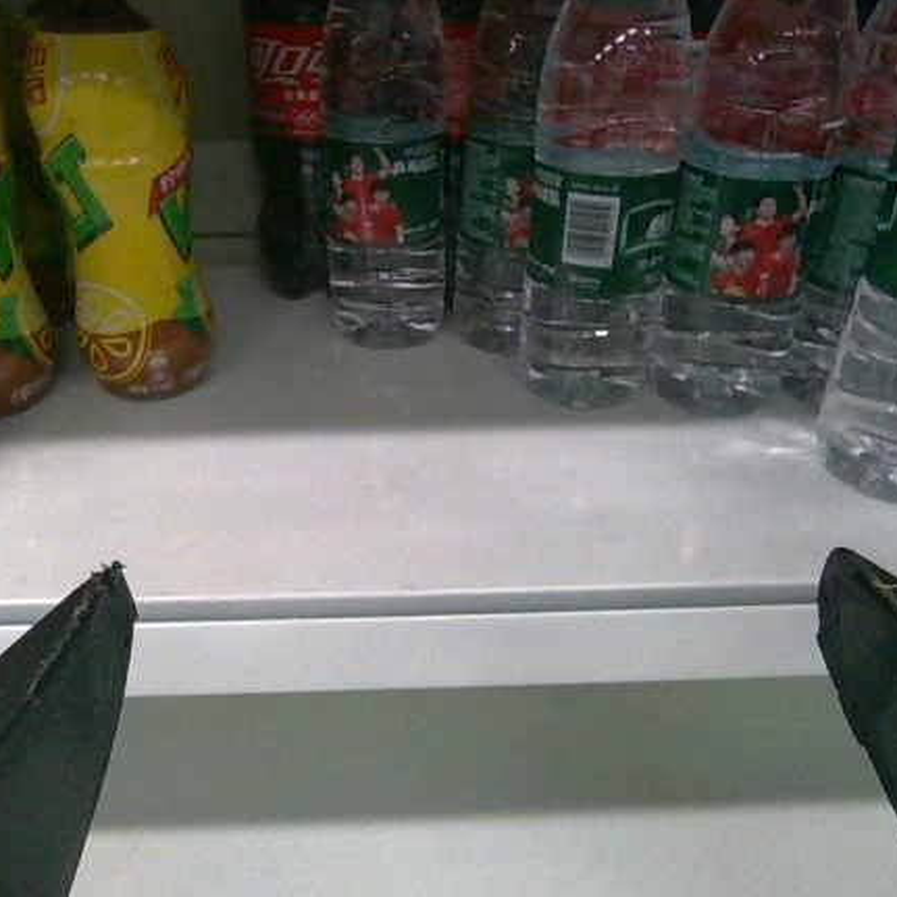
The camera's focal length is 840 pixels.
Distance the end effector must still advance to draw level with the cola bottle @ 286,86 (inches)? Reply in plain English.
The axial distance from the jaws to the cola bottle @ 286,86 is 16.0 in.

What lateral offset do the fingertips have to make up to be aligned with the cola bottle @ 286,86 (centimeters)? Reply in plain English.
The left/right displacement of the cola bottle @ 286,86 relative to the tool tip is 6.8 cm to the left.

